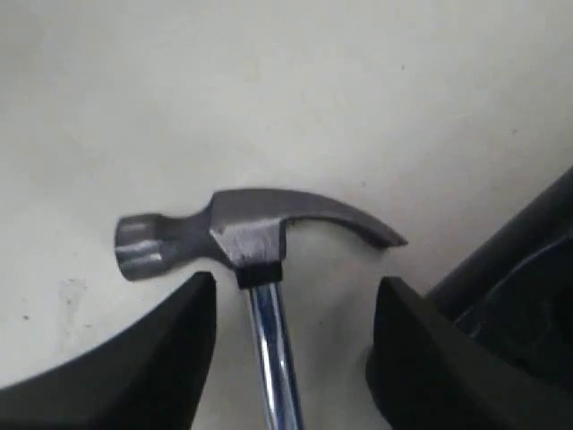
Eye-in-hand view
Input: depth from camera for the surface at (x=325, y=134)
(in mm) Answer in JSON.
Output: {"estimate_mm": 172}
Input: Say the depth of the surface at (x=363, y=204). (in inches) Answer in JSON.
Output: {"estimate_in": 6.7}
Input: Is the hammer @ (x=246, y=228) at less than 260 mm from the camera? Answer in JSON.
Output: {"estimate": true}
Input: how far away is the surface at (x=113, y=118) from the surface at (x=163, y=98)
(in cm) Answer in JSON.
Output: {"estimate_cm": 2.0}
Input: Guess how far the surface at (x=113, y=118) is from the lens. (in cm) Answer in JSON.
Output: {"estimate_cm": 16.5}
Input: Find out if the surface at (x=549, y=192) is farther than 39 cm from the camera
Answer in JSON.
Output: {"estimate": false}
